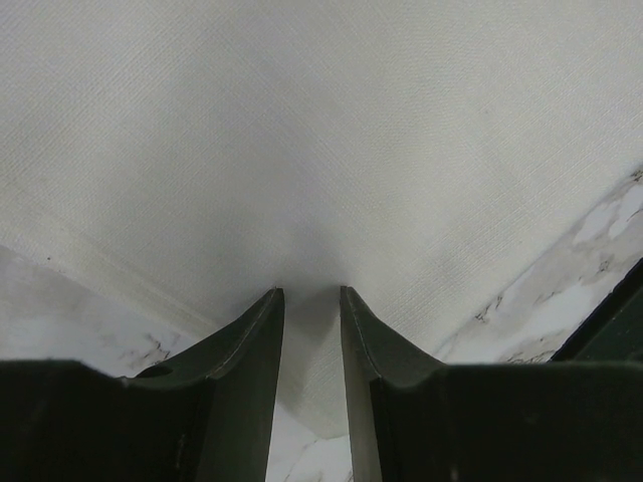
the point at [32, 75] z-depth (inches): 4
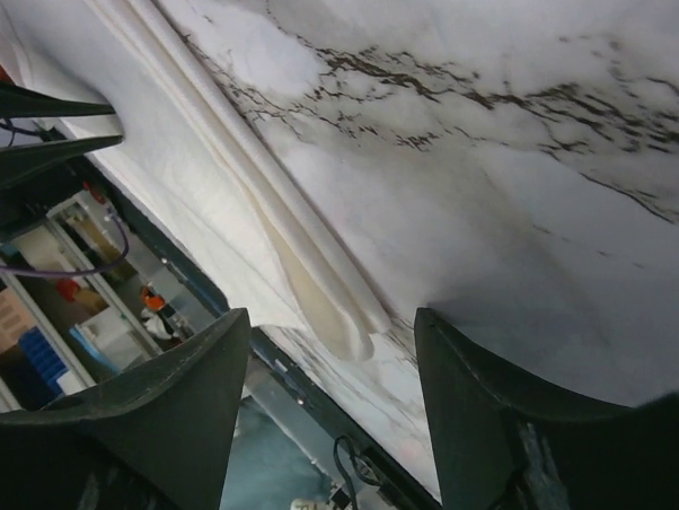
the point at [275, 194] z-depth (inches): 7
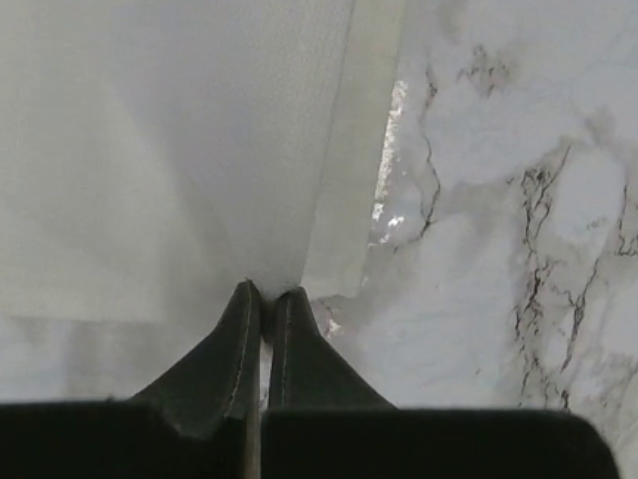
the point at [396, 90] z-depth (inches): 7
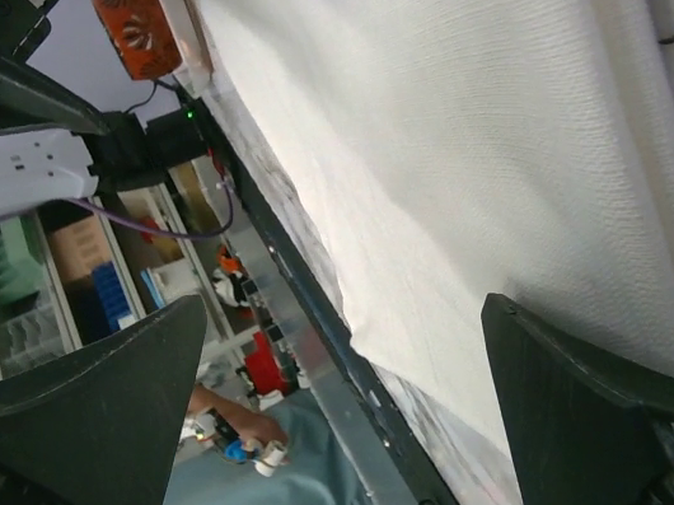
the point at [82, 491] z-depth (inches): 3
